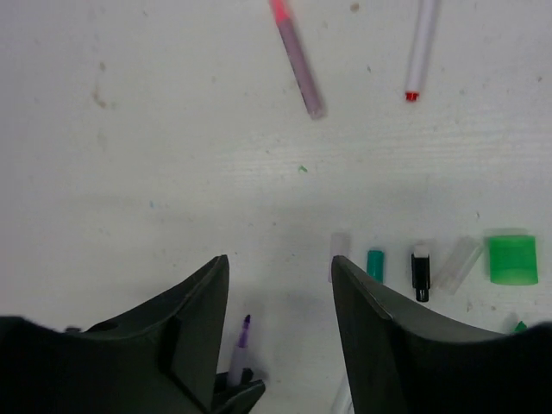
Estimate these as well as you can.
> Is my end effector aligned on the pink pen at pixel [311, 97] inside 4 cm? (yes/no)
Yes.
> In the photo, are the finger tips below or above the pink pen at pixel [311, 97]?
Below.
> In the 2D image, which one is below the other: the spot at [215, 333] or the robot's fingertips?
The spot at [215, 333].
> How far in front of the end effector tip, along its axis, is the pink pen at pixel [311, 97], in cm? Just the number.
15.3
